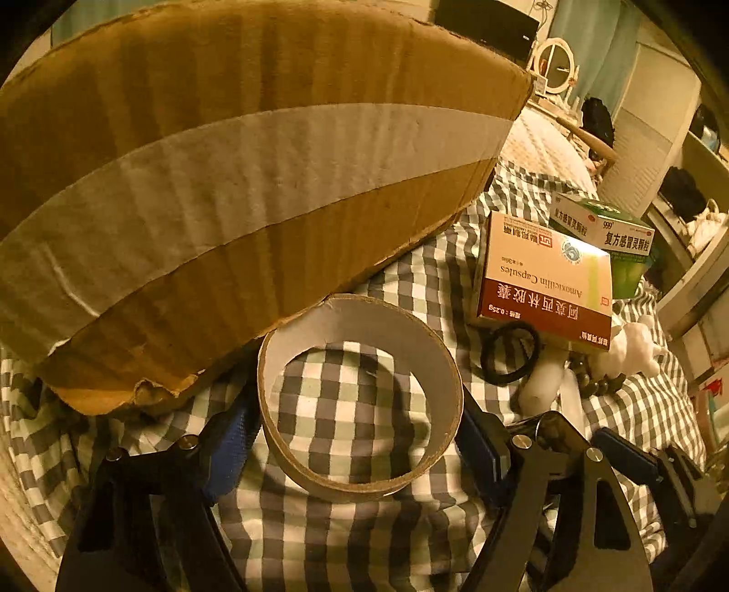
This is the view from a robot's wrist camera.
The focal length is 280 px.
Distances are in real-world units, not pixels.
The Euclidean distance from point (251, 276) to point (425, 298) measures 5.0 in.
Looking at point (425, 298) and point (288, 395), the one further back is point (425, 298).
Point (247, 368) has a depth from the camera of 5.3 in.
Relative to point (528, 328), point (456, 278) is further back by 2.0 in.
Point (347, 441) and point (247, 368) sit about 2.4 in from each other.
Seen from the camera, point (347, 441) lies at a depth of 4.7 in.
